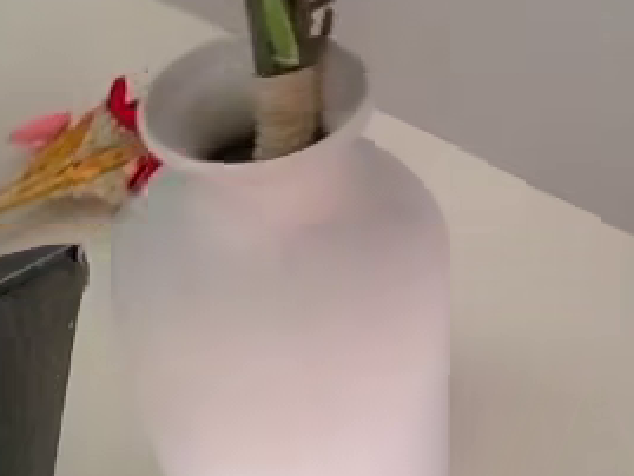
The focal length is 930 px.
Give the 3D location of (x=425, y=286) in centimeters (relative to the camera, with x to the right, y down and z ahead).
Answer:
(2.3, 1.0, 19.8)

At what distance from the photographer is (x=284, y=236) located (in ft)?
0.587

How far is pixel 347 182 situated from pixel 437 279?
3.3 centimetres

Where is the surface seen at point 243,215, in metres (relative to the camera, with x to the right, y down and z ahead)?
(-0.014, -0.004, 0.178)

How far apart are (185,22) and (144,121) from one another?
1.037ft

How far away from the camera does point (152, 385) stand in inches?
8.22

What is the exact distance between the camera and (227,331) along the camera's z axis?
186 millimetres

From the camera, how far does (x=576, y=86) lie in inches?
16.48

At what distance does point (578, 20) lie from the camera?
0.459m

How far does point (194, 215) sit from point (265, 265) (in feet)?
0.056

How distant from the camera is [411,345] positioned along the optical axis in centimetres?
20.0

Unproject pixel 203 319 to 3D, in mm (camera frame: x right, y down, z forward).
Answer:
(-23, 16, 187)

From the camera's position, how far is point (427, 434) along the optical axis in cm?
22.2

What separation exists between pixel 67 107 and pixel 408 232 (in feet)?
0.906

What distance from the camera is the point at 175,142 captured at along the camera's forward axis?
18.5 cm

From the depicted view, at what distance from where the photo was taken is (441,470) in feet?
0.796
